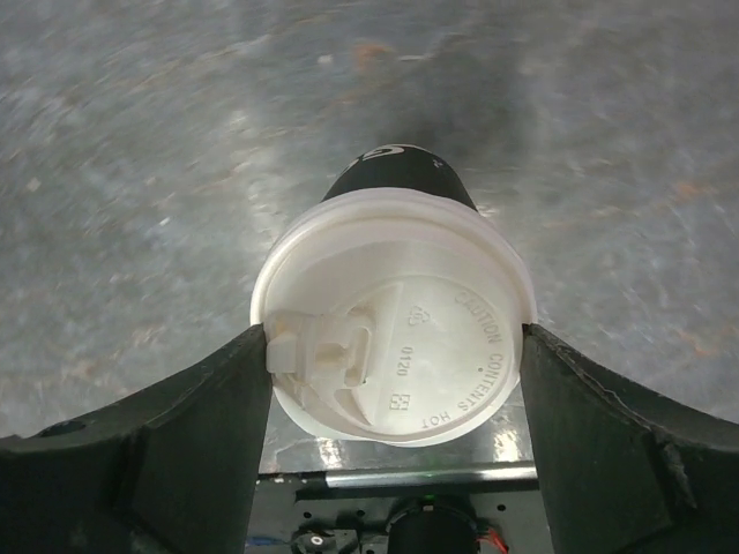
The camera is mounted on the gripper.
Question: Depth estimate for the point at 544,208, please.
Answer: About 26.7cm

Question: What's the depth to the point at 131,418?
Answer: About 8.1cm

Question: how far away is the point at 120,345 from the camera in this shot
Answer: About 34.4cm

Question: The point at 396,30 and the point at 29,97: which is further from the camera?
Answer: The point at 29,97

